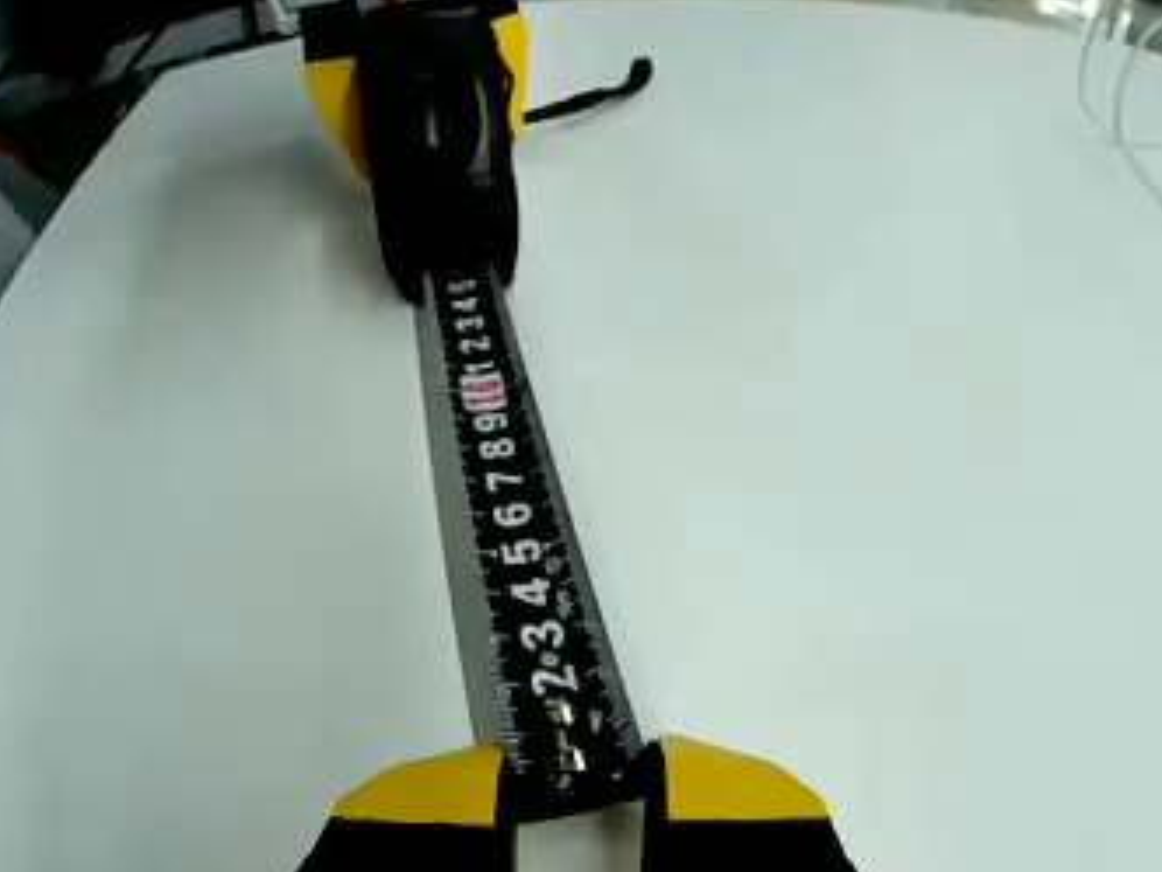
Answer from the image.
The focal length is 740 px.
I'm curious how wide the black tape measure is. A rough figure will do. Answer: 28 millimeters.
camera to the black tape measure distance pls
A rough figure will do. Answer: 134 millimeters.
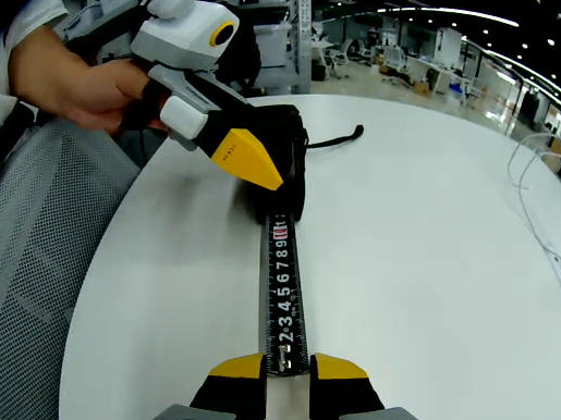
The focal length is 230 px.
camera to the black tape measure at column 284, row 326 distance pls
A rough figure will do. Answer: 119 millimeters.
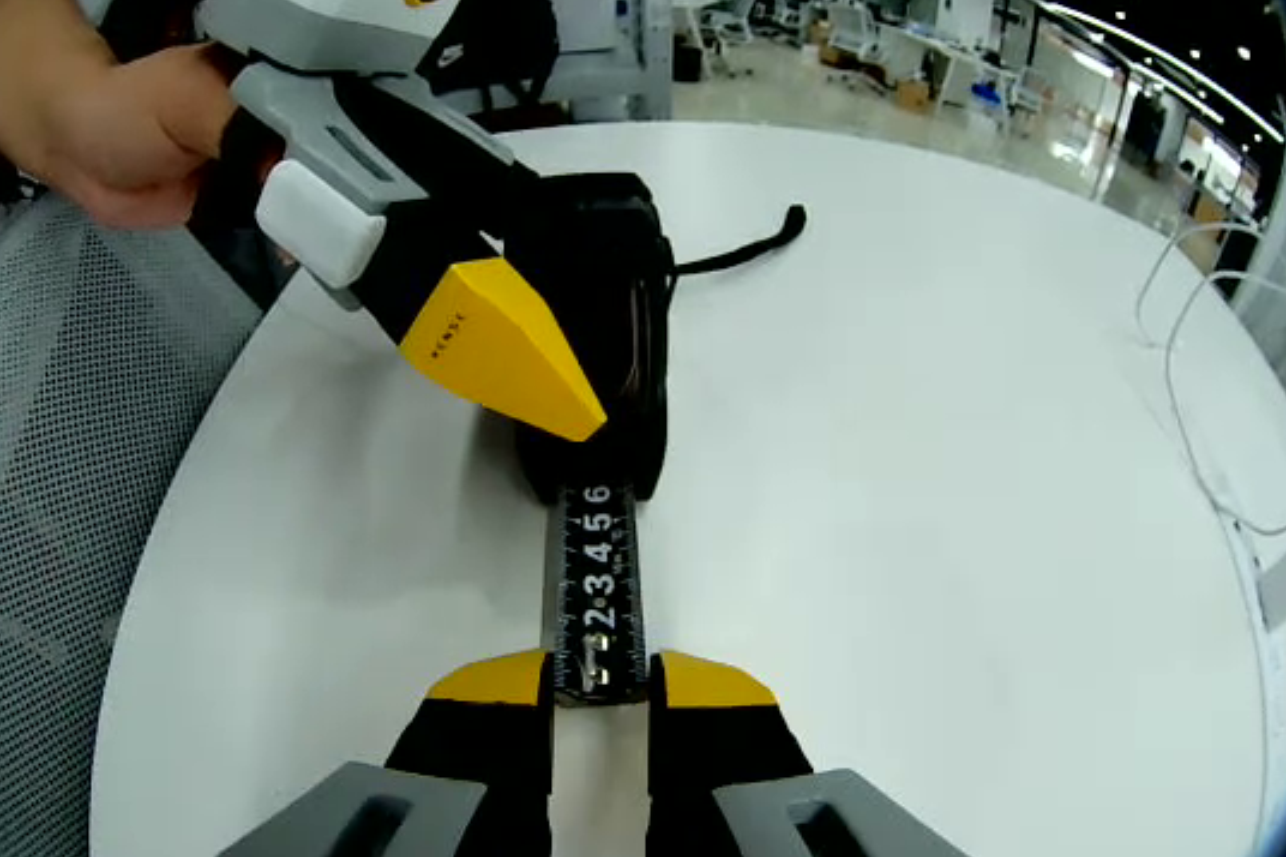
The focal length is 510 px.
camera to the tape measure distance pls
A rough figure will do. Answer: 115 millimeters.
